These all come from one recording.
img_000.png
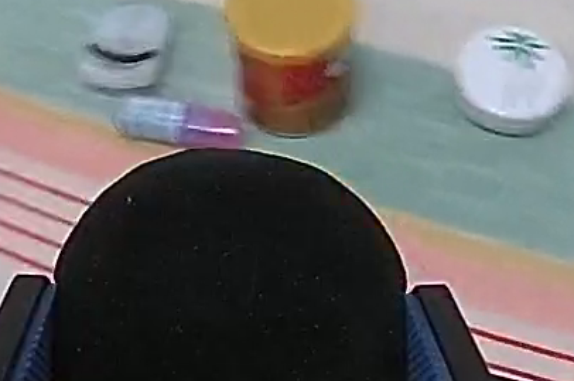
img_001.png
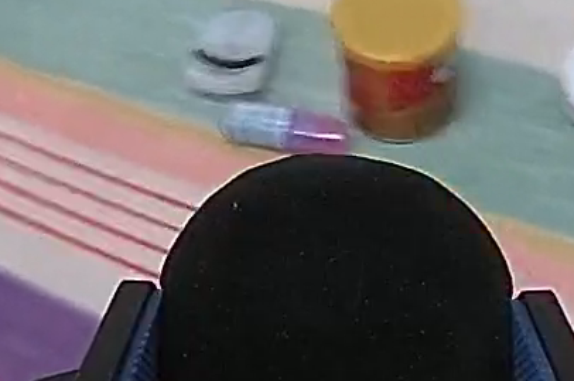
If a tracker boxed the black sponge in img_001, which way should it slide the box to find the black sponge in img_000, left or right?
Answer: left
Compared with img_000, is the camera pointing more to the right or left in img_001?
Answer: left
